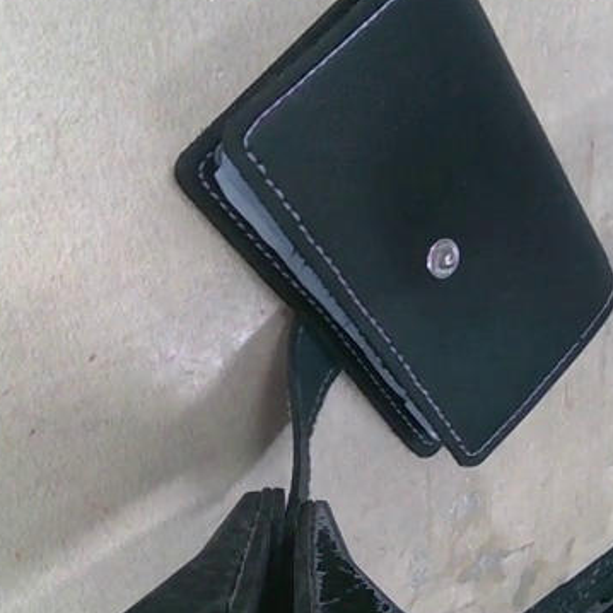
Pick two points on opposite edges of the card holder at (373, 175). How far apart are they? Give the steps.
Real size ≈ 7.2 cm
Edges: (303, 324), (535, 120)
Apparent size = sqrt((535 - 303)^2 + (324 - 120)^2) = 309 px
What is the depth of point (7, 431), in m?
0.151
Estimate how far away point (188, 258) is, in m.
0.161
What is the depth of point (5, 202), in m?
0.141
